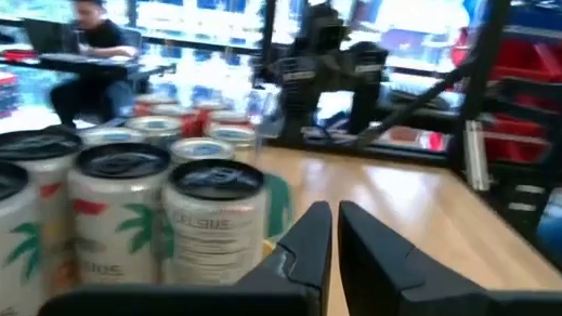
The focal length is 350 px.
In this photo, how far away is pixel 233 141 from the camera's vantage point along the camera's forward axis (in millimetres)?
337

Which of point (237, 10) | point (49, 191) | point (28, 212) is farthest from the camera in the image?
point (237, 10)

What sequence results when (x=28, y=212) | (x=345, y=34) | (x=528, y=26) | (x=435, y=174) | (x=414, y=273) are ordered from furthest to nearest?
(x=528, y=26) > (x=435, y=174) > (x=345, y=34) > (x=28, y=212) > (x=414, y=273)

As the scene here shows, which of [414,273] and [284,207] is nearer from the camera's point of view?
[414,273]

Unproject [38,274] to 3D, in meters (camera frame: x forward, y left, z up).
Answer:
(0.184, 0.126, -0.060)

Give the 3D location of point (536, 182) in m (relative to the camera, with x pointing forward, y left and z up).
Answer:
(0.777, -0.586, -0.056)

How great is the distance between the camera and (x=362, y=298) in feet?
0.252

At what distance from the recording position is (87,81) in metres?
2.439

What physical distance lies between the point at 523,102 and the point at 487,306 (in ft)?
3.288

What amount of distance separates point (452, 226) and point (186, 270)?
43.9cm

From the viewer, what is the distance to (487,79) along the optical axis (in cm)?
70.4

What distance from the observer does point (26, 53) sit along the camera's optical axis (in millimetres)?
2150

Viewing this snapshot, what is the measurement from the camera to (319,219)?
9.0cm

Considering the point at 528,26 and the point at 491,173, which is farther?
the point at 528,26

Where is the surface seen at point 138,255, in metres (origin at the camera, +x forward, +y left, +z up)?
(0.215, 0.087, -0.060)

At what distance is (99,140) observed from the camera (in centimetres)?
27.5

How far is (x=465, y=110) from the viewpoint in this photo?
2.389 ft

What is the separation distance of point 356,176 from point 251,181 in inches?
18.83

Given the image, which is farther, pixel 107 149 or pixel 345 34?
pixel 345 34

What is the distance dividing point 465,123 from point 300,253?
0.777 metres

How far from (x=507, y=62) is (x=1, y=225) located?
2727 mm

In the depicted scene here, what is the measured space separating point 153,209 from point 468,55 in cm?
73.0

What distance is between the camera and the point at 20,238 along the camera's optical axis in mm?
172
